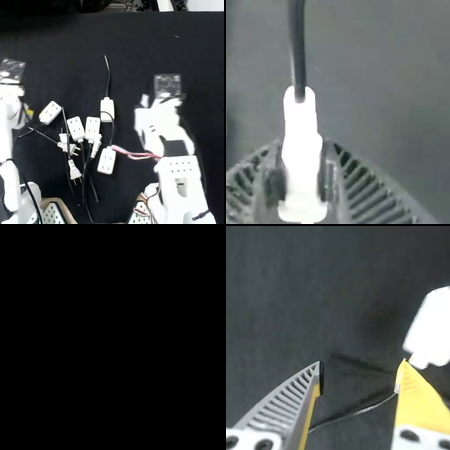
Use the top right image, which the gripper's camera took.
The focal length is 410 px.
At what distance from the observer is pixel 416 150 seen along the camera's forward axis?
20.1 cm

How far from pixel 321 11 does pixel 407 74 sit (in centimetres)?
6.0

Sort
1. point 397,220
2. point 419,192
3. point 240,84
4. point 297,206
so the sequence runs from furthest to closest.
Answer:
1. point 240,84
2. point 419,192
3. point 297,206
4. point 397,220

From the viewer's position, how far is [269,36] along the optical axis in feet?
0.733

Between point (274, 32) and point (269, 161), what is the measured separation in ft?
0.402

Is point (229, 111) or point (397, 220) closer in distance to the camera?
point (397, 220)

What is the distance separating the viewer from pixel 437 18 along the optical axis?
223 mm

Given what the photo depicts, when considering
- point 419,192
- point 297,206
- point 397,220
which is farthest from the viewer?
point 419,192

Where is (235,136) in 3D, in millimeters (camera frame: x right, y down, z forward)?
(-52, 12, 207)

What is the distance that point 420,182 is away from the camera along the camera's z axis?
19.7cm

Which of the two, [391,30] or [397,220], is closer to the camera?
[397,220]

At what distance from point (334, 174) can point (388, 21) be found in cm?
12.8

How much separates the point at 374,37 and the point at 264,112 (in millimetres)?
72

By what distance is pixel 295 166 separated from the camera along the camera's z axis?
123 mm

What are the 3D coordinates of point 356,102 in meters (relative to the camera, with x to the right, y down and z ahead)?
(0.010, -0.005, 0.210)

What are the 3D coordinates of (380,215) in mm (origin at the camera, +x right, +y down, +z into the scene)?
(10, 25, 98)

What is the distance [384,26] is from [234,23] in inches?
3.29

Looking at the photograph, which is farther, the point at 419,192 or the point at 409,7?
the point at 409,7

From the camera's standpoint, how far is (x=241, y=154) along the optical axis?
0.669 ft

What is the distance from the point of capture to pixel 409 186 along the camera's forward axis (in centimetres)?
19.6

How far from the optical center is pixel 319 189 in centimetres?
12.7

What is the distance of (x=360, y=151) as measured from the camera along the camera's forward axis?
20.2 centimetres

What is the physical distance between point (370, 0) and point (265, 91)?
0.078 m
